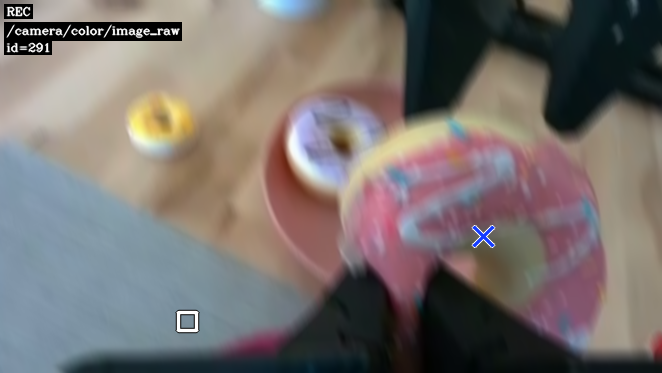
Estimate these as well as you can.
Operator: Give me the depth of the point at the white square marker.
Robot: 0.262 m
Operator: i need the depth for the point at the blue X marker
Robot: 0.090 m
